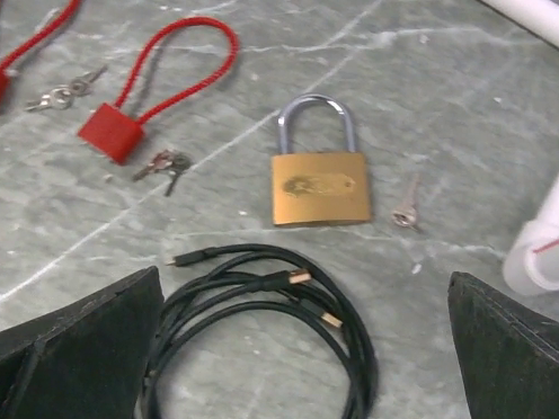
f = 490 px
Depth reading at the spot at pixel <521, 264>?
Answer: Its depth is about 30.7 centimetres.
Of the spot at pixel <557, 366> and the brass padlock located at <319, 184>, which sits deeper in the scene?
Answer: The brass padlock located at <319, 184> is the farther one.
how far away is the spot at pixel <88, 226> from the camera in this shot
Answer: It's about 34.9 centimetres away.
